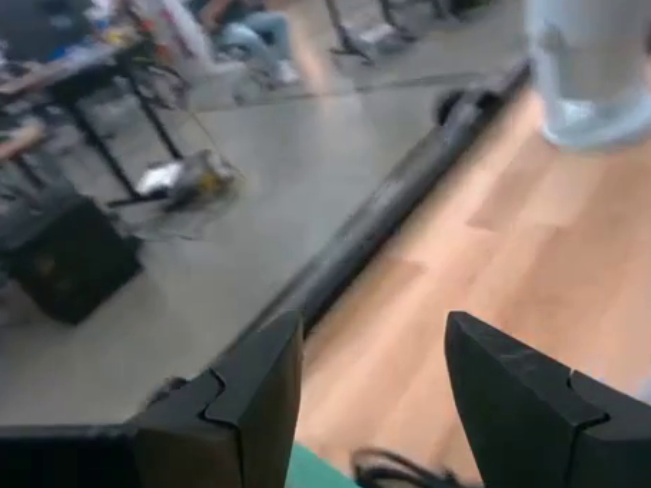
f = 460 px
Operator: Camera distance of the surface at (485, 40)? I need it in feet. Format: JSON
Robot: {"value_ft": 11.0}
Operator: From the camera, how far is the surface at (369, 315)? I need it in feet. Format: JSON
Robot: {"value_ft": 1.2}
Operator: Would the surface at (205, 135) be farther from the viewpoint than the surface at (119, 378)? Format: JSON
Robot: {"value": true}
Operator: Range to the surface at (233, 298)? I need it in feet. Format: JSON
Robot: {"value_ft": 6.5}
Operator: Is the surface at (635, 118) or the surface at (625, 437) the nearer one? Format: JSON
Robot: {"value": "surface at (625, 437)"}
